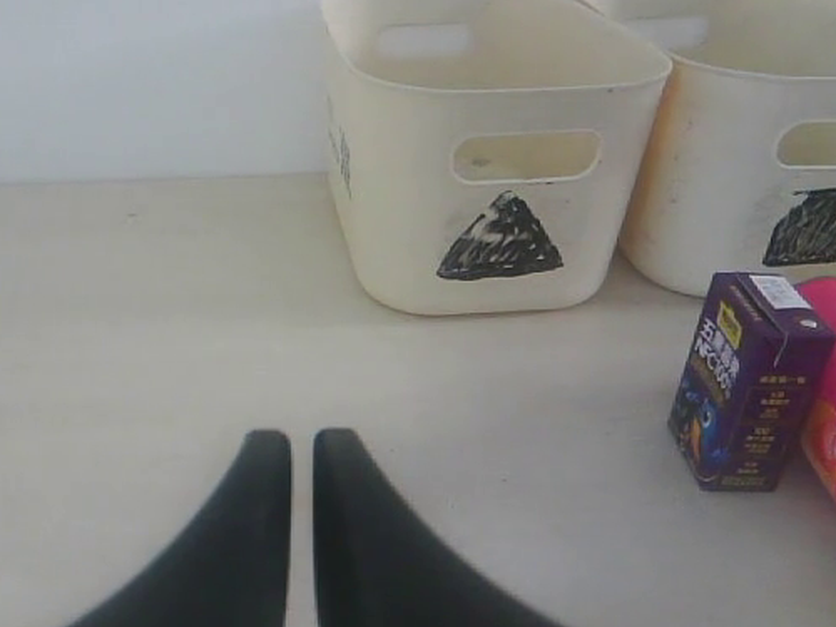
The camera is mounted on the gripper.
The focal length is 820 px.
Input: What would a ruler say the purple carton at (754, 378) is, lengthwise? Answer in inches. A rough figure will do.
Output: 4 inches
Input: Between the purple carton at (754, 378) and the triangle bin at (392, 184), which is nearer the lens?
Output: the purple carton
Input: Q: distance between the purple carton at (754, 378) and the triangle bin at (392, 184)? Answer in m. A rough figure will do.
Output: 0.20 meters
